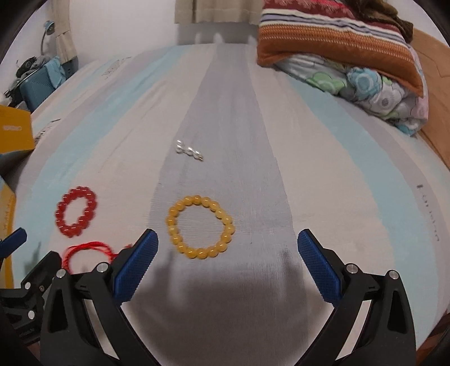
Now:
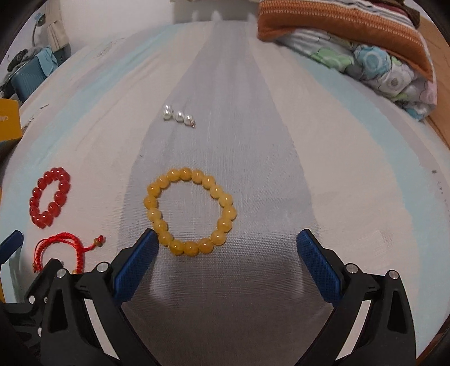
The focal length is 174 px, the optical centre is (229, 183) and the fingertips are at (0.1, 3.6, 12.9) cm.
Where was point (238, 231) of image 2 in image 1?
[236, 242]
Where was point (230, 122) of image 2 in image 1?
[231, 157]
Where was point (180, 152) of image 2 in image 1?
[192, 182]
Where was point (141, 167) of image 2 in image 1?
[161, 193]
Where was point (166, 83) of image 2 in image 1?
[175, 115]
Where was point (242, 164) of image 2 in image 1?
[240, 193]
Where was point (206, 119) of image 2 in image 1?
[212, 154]
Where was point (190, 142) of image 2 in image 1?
[199, 174]
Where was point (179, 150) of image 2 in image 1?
[191, 180]
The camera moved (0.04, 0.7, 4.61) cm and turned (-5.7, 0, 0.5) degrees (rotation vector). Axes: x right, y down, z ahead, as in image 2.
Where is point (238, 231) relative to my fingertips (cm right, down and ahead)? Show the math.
In image 1: (236, 242)
Lens distortion: small
Corrected for the turn = (236, 242) rotated by (5.7, 0, -0.5) degrees = (236, 223)
Disparity in y = 223 − 231 = -8 px, too small to triangulate
Depth ≈ 11.3 cm
Right of the camera = (x − centre x) × depth ÷ focal length = (238 − 229) × 11.3 ÷ 174 = 0.6 cm
Down from the camera = (y − centre y) × depth ÷ focal length = (231 − 183) × 11.3 ÷ 174 = 3.1 cm
From the fingertips = (right, down, depth) − fingertips = (0.6, 3.1, 11.3) − (0.1, 3.6, 12.9) = (0.5, -0.5, -1.6) cm
If I closed now, would that point be between the fingertips? yes
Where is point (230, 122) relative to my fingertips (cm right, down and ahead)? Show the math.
In image 1: (231, 157)
Lens distortion: too large to triangulate
Depth ≈ 17.4 cm
Right of the camera ≈ 0.1 cm
Down from the camera ≈ -6.4 cm
From the fingertips = (right, down, depth) − fingertips = (0.1, -6.4, 17.4) − (0.1, 3.6, 12.9) = (0.0, -10.0, 4.5) cm
If I closed now, would that point be between the fingertips? no
